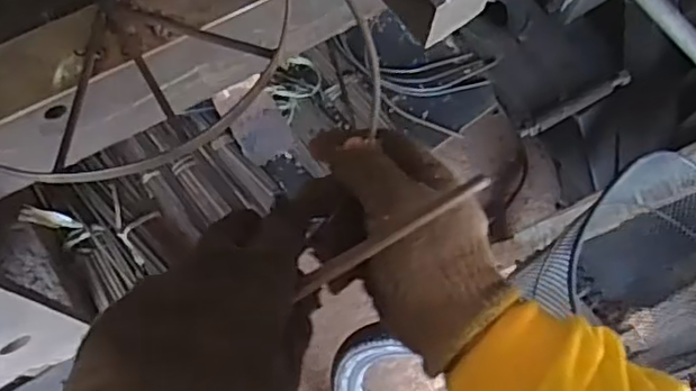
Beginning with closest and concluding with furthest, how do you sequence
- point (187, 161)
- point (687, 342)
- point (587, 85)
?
point (687, 342) < point (187, 161) < point (587, 85)

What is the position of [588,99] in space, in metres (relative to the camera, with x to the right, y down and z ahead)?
(0.362, -0.147, 1.035)

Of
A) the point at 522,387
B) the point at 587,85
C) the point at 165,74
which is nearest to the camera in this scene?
the point at 522,387

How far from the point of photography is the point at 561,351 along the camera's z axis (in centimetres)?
34.1

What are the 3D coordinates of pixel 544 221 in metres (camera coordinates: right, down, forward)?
(0.353, 0.044, 1.257)

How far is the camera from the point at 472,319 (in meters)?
0.35

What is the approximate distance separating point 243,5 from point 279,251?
7.10 inches

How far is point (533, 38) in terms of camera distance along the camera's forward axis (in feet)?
3.48

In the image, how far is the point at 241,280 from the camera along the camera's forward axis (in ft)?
0.96

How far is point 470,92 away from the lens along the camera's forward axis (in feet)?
3.40

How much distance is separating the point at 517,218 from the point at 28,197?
870 millimetres

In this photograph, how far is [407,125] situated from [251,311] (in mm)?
761

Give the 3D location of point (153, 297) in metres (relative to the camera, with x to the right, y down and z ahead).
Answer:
(-0.082, 0.042, 0.293)

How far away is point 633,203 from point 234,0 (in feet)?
2.77

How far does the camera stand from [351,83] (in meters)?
1.01

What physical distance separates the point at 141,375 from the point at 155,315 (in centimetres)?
2.4

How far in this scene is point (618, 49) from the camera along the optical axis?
46.66 inches

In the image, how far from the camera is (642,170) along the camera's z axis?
1.07m

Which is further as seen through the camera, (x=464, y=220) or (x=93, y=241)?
(x=93, y=241)

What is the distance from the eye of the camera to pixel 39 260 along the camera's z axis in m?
0.88

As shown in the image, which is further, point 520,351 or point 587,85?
point 587,85

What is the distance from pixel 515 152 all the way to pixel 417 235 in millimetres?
1102

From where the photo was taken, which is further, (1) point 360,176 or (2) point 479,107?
(2) point 479,107
